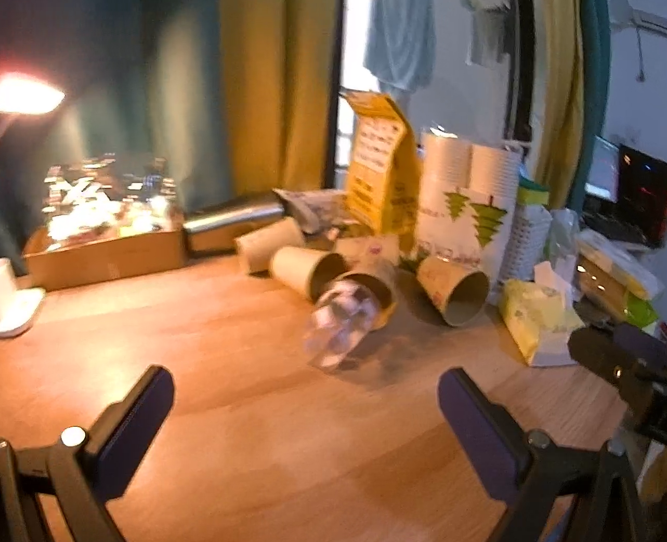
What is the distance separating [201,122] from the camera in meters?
0.402

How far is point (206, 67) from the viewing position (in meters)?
0.352

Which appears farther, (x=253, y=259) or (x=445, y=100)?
(x=445, y=100)

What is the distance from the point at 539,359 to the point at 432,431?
168mm

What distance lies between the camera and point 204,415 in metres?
0.229

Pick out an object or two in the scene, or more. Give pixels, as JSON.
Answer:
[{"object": "clear cup", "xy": [340, 327]}]

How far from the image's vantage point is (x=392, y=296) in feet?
1.097

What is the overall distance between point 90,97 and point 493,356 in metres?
0.661

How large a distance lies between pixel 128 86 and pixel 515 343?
2.227ft

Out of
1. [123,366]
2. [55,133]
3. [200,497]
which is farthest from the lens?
[55,133]

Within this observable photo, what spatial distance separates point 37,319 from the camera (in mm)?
281

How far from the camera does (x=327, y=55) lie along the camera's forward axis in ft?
1.455

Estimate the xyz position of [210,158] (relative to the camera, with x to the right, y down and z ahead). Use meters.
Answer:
(-0.186, -0.175, 0.444)

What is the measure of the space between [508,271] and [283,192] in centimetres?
39.2

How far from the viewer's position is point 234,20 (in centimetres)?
33.0

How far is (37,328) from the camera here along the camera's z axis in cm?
26.8

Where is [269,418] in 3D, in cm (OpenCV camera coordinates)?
(-5.1, 12.1, 23.9)

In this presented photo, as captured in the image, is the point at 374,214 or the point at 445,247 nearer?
the point at 445,247
